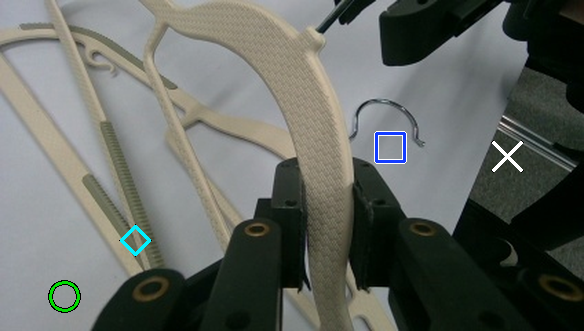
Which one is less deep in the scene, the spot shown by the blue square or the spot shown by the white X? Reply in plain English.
The nearer to the camera, of the spot shown by the blue square and the spot shown by the white X, is the spot shown by the blue square.

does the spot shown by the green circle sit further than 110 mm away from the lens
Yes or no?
yes

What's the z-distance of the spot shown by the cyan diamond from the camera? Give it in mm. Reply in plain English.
The estimated depth of the spot shown by the cyan diamond from the camera is 157 mm.

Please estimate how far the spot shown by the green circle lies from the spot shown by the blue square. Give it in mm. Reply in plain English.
The distance separating the spot shown by the green circle and the spot shown by the blue square is roughly 203 mm.

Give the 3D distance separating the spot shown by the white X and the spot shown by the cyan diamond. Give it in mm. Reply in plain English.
As the crow flies, the spot shown by the white X to the spot shown by the cyan diamond is 1147 mm.

